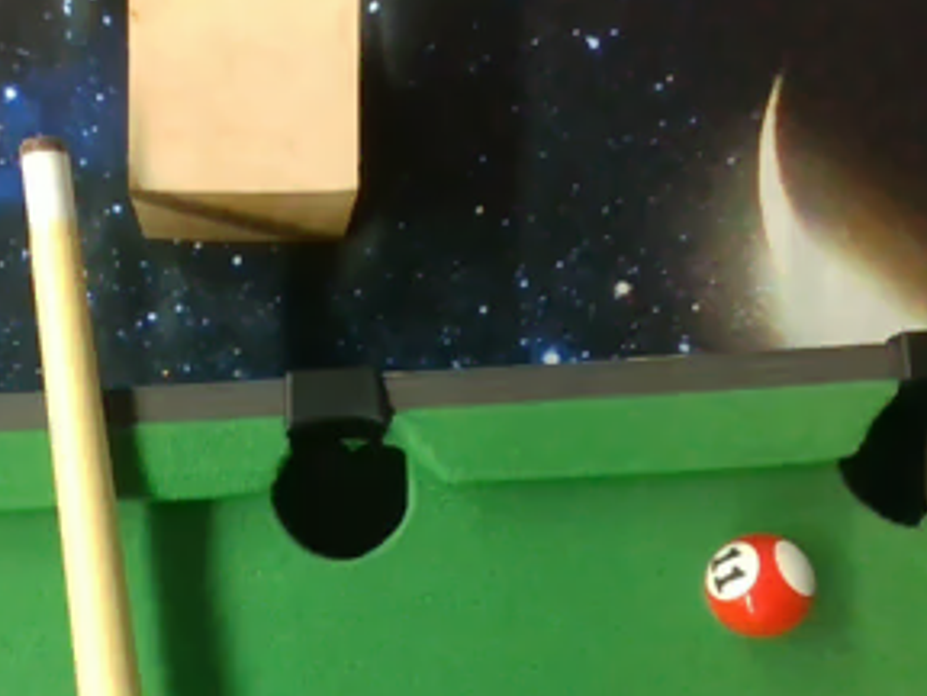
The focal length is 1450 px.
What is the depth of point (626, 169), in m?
0.425
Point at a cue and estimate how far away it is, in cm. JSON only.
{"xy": [98, 607], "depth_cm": 34.1}
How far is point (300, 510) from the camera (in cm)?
37.6
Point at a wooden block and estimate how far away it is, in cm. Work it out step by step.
Pixel: (243, 27)
Edge pixels: (130, 103), (358, 103)
Size in the image = 358 - 130 = 228 px
Actual size: about 5.7 cm
Depth = focal length * actual size / size in the image = 1450 * 5.7 / 228 = 36.2 cm
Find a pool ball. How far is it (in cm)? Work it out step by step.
Pixel: (758, 575)
Edge pixels: (706, 586), (812, 586)
Size in the image = 812 - 706 = 106 px
Actual size: about 2.4 cm
Depth = focal length * actual size / size in the image = 1450 * 2.4 / 106 = 32.8 cm
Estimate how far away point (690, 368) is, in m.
0.354
